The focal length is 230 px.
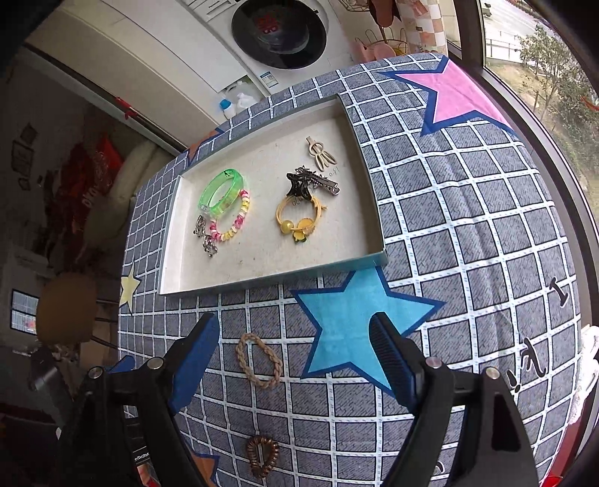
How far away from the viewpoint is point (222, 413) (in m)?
0.218

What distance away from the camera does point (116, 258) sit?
145.9 centimetres

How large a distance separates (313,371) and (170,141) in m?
1.350

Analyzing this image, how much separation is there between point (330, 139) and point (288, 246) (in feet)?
0.456

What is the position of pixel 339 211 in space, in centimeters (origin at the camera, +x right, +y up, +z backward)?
(4.4, 4.2, -21.7)

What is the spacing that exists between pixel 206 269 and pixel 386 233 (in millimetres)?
221

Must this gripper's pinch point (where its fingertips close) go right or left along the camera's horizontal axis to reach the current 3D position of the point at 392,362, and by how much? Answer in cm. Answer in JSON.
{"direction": "right", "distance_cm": 3.9}

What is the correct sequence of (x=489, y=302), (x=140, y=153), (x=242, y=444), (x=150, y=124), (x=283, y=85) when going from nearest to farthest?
1. (x=489, y=302)
2. (x=242, y=444)
3. (x=150, y=124)
4. (x=140, y=153)
5. (x=283, y=85)

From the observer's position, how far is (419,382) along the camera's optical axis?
0.201 feet

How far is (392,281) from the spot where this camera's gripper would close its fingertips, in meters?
0.097

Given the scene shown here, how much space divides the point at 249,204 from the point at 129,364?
0.257 m

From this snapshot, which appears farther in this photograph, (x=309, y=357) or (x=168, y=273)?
(x=168, y=273)

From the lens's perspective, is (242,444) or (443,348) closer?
(443,348)

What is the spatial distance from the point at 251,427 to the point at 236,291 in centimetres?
15.9

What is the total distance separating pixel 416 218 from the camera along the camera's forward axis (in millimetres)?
183

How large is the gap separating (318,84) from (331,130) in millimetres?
129

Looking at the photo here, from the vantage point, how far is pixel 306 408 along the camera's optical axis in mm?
181

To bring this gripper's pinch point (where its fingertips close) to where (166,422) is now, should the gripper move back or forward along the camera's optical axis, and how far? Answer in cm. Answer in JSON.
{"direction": "back", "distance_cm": 8.4}

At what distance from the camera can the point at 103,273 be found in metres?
1.400

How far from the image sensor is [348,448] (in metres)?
0.149

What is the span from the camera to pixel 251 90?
1.128 metres

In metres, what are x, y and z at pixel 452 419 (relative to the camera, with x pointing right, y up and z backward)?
(0.131, -0.134, -0.118)

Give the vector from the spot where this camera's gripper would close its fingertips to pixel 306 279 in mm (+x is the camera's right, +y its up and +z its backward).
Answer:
(11, 14, -89)

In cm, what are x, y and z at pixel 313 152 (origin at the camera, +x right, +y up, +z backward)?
(2.4, 12.2, -25.4)

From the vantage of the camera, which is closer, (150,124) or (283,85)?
(150,124)

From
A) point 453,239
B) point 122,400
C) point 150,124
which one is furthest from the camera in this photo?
point 150,124

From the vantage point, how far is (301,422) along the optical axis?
0.582ft
